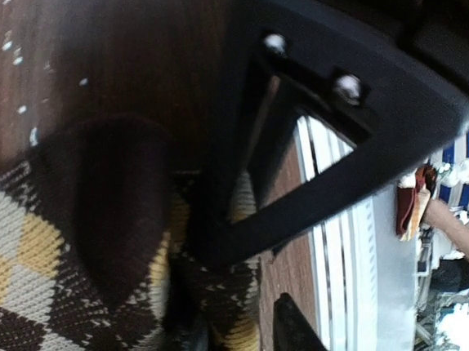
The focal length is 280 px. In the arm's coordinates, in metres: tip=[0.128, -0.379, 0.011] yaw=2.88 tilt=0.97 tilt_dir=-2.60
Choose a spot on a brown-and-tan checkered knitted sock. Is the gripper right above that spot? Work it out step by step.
Brown-and-tan checkered knitted sock: pixel (72, 233)
Going straight down, the gripper lands at: (221, 299)
Error right in the picture: about -0.059 m
Error up in the picture: about 0.028 m
Picture right, in the arm's axes = (cos(yaw), sin(yaw)) = (cos(2.88), sin(2.88)) = (-0.966, 0.259)
Picture up, in the arm's axes = (-sin(yaw), cos(yaw)) = (-0.259, -0.966)
Move = error right * picture right + error up * picture up = -0.059 * (-0.966, 0.259) + 0.028 * (-0.259, -0.966) = (0.050, -0.042) m
Target = tip + move = (0.128, -0.379) + (0.050, -0.042) = (0.178, -0.421) m
Length of the move = sqrt(0.050^2 + (-0.042)^2) = 0.065 m
Lined up (within 0.02 m)? 0.065 >= 0.02, so no
